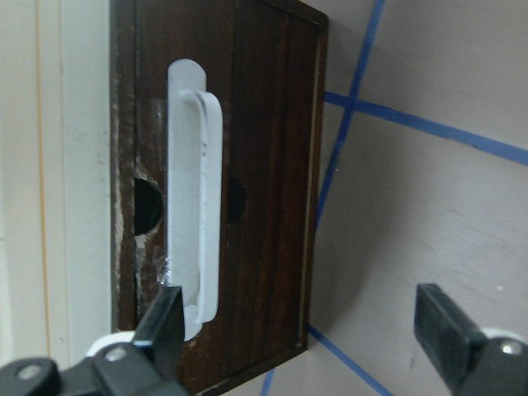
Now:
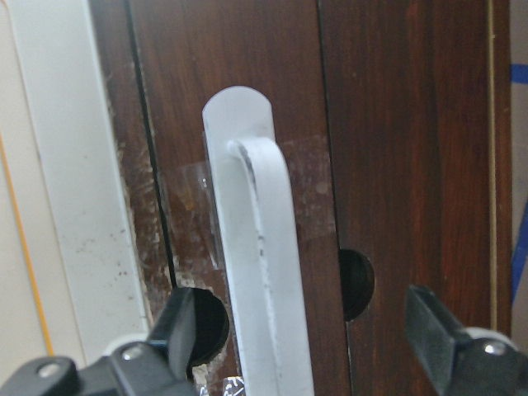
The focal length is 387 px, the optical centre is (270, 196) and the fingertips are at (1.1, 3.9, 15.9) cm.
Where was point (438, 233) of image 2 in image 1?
[281, 179]
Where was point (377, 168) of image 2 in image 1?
[254, 131]
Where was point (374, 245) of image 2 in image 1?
[248, 178]
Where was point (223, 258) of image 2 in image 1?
[166, 164]
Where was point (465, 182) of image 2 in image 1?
[297, 152]
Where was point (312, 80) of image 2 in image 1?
[227, 69]
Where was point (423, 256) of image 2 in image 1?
[273, 192]
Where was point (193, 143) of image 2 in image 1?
[159, 87]
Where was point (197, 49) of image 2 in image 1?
[169, 31]
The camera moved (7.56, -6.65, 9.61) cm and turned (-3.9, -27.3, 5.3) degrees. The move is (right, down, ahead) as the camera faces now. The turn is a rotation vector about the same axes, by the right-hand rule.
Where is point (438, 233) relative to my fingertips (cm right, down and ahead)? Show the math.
Match in image 1: (281, 179)
Lens distortion: small
Corrected for the turn = (281, 179) rotated by (3.9, 27.3, -5.3) degrees = (481, 137)
Shift in y = 137 - 233 = -96 px
Pixels from centre = 137 - 196 = -59 px
Depth = (focal length * move down - pixels from centre * move ahead) / shift = (387 * (-6.65) - (-59) * 9.61) / (-96) = (-2573.55 - (-566.99)) / (-96) = -2006.56 / (-96) = 20.9 cm
Right of the camera = (x - centre x) * depth / focal length = (438 - 270) * 20.9 / 387 = 9.1 cm
Down from the camera = (y - centre y) * depth / focal length = (233 - 196) * 20.9 / 387 = 2.0 cm
Offset = (right, down, depth) - fingertips = (9.1, 2.0, 20.9) - (1.1, 3.9, 15.9) = (8.0, -1.9, 5.0) cm
Between the fingers? no
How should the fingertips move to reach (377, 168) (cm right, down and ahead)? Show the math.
Match in image 1: (254, 131)
Lens distortion: small
Corrected for the turn = (254, 131) rotated by (3.9, 27.3, -5.3) degrees = (443, 88)
Shift in y = 88 - 168 = -80 px
Pixels from centre = 88 - 196 = -108 px
Depth = (focal length * move down - pixels from centre * move ahead) / shift = (387 * (-6.65) - (-108) * 9.61) / (-80) = (-2573.55 - (-1037.88)) / (-80) = -1535.67 / (-80) = 19.2 cm
Right of the camera = (x - centre x) * depth / focal length = (377 - 270) * 19.2 / 387 = 5.3 cm
Down from the camera = (y - centre y) * depth / focal length = (168 - 196) * 19.2 / 387 = -1.4 cm
Offset = (right, down, depth) - fingertips = (5.3, -1.4, 19.2) - (1.1, 3.9, 15.9) = (4.2, -5.3, 3.3) cm
Between the fingers? no
